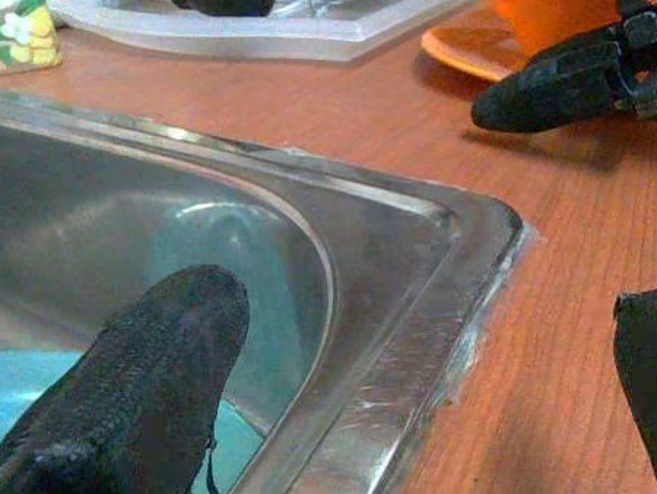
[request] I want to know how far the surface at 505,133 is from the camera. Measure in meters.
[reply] About 0.295 m.
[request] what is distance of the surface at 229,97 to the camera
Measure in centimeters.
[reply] That's 36.1 cm.
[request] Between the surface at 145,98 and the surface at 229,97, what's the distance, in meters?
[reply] Roughly 0.052 m in a straight line.
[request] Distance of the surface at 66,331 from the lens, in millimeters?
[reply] The depth is 388 mm.
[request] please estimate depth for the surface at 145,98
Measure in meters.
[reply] Somewhere near 0.366 m.
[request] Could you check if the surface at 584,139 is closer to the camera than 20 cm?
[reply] no
